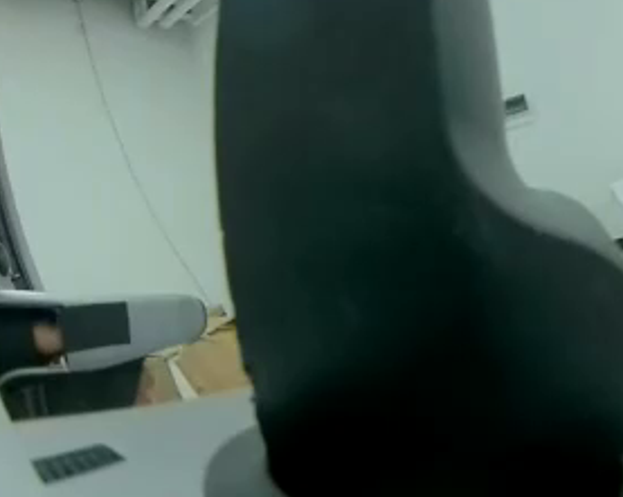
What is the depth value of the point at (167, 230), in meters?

about 2.391 m

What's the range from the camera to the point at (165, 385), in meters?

about 1.107 m

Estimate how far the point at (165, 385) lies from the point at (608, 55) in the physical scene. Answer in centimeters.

about 240.1 cm

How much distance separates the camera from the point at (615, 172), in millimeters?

about 1309 mm

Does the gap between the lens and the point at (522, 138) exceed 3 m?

no

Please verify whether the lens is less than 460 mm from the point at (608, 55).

no

